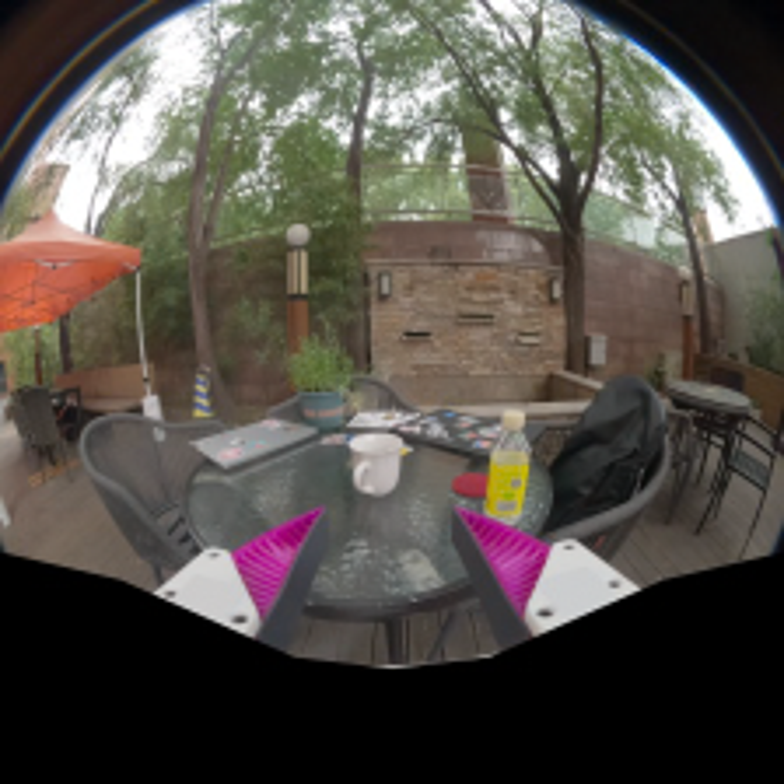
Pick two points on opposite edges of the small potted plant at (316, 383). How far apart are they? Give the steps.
Actual size: about 17.2 cm
Endpoints: (292, 383), (348, 383)
Size in pixels = 348 - 292 = 56 px
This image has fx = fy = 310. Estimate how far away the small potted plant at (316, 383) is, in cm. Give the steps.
Distance from the camera = focal length * actual size / size in pixels = 310 * 17.2 / 56 = 95.2 cm
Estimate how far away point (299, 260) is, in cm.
259.9
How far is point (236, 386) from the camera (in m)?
3.381
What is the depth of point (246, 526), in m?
0.405
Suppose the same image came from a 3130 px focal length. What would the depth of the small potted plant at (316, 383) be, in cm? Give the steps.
Distance from the camera = focal length * actual size / size in pixels = 3130 * 17.2 / 56 = 961.4 cm
